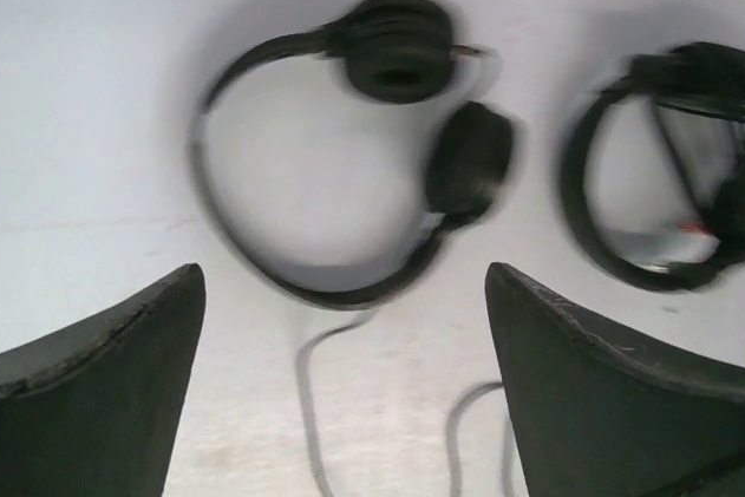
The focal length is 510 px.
After a quarter turn clockwise of the image, which of the black headphones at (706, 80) or the earcup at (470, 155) lies closer to the left edge? the earcup
Suppose the image is mirrored so that its top and bottom trade places. Is the black headphones then on the left or right side? right
If this photo were printed on clear film and viewed from the back, would the earcup be on the left or right of the black headphones? right
Quick one, camera's view: which side of the earcup is farther from the gripper, left or right? right
Treated as a south-up map, would the earcup lie to the south of the black headphones? no
